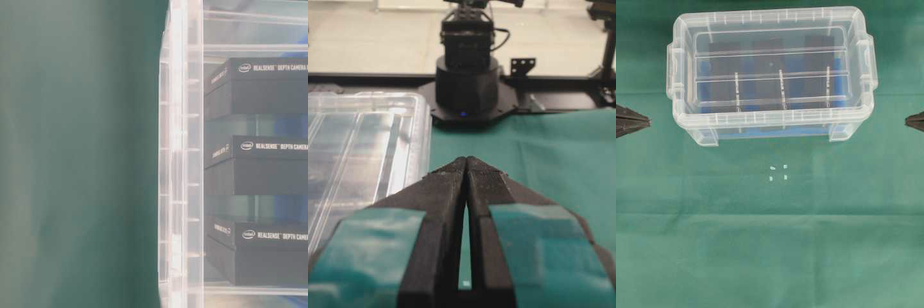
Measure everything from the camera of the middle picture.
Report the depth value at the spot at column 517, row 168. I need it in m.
0.530 metres
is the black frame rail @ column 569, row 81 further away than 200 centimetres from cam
no
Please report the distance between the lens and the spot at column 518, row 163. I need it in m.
0.539 metres
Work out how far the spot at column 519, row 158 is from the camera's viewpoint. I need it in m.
0.547 metres
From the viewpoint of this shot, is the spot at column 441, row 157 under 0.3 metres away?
no
